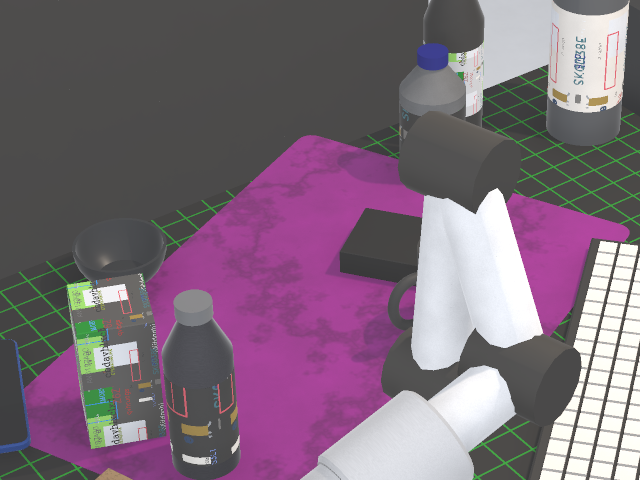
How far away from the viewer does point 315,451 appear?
155.2 centimetres

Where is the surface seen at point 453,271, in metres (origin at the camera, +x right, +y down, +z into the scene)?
(0.091, 0.022, 1.289)

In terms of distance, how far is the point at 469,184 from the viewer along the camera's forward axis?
1.237 meters

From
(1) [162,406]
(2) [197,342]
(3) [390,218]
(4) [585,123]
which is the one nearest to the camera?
(2) [197,342]

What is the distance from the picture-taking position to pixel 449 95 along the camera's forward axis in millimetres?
1815

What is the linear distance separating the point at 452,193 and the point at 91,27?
828mm

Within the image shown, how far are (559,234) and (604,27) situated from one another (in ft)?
0.702

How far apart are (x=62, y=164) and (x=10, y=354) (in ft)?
1.422

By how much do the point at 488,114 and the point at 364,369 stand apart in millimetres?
439

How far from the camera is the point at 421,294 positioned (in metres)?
1.312

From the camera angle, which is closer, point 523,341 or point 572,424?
point 523,341

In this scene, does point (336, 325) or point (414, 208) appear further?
point (414, 208)

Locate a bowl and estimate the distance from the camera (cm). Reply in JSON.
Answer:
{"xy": [120, 249], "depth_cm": 177.6}

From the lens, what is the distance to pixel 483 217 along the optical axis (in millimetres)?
1250

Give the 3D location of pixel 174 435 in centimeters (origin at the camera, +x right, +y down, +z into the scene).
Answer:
(-11.7, 15.7, 151.4)

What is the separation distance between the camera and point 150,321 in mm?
1503

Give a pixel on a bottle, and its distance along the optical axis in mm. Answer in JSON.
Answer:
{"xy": [200, 391], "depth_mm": 1473}

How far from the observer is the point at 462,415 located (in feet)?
4.049

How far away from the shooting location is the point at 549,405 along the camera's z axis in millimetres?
1252
